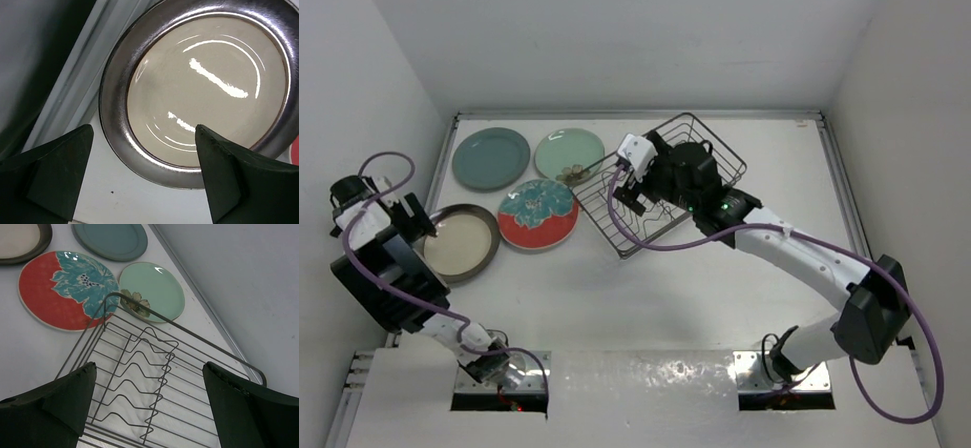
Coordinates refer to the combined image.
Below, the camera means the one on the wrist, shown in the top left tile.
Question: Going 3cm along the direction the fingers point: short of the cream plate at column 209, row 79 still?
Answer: Yes.

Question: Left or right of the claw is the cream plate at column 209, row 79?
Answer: Right.

